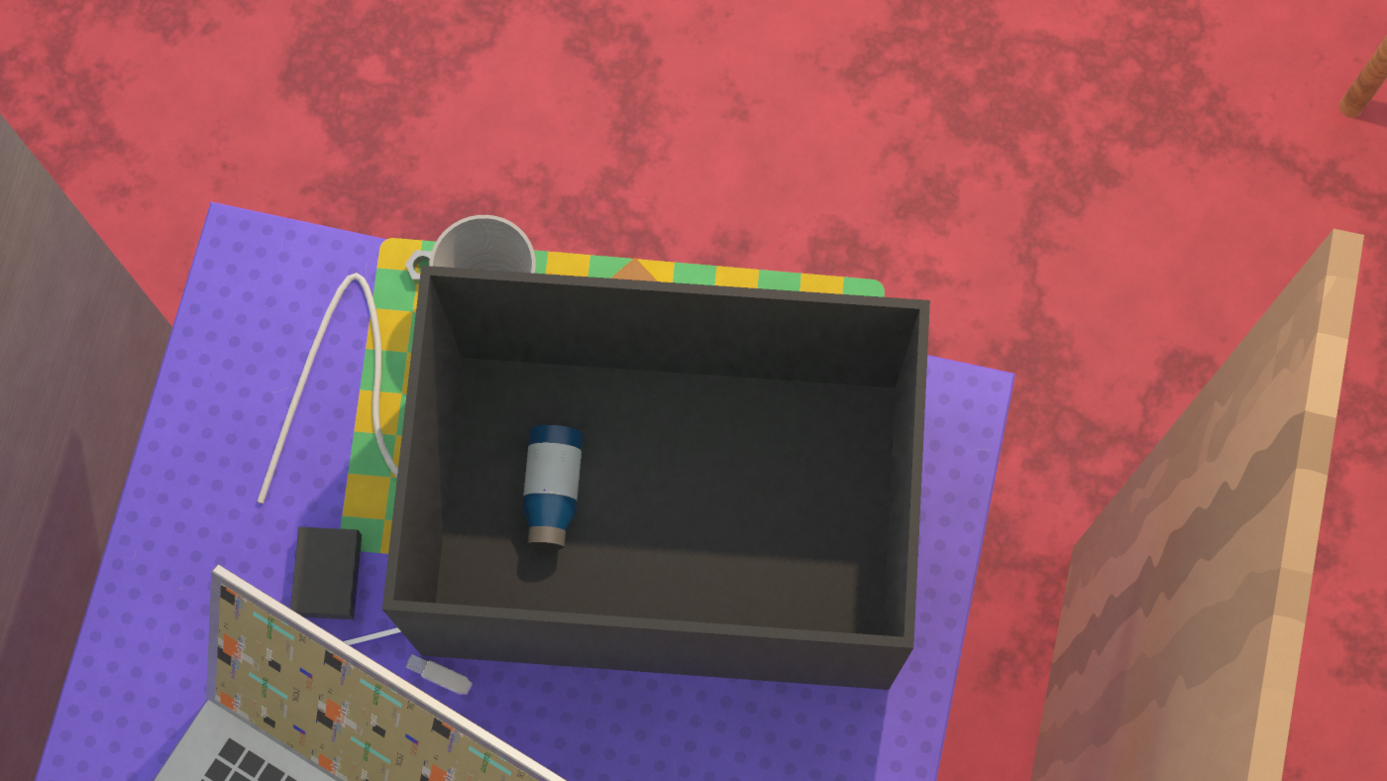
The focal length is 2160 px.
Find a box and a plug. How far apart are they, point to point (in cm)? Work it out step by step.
Box: at (326, 573), depth ≈ 174.7 cm
Plug: at (440, 675), depth ≈ 173.4 cm
Offset across the image ≈ 12.4 cm
Depth offset = 174.7 - 173.4 = 1.3 cm
Straight-line distance = √(offset across the image² + depth offset²) = √(12.4² + 1.3²) = 12.5 cm
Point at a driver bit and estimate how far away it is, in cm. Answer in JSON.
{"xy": [373, 636], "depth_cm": 174.9}
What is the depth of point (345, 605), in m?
1.740
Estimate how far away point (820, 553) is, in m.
1.769
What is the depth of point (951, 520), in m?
1.779
